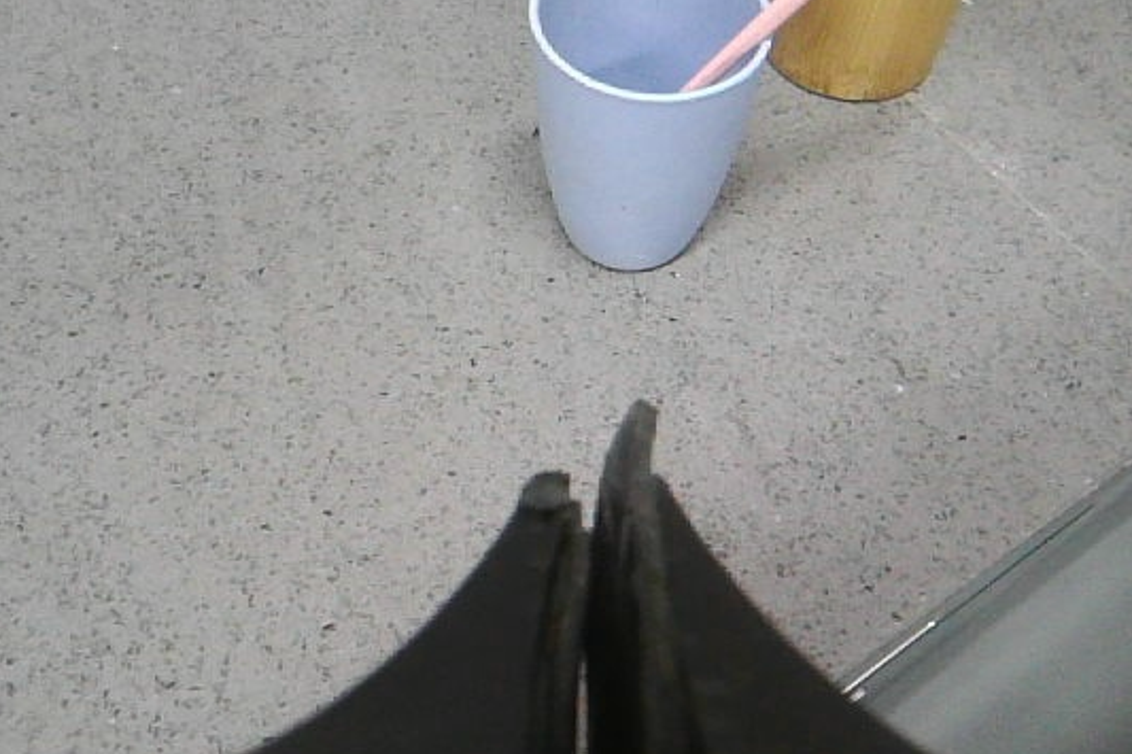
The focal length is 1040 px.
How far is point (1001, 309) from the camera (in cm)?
40.5
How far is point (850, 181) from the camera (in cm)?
43.9
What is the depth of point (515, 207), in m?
0.421
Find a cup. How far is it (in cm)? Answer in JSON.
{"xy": [631, 11], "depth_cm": 36.9}
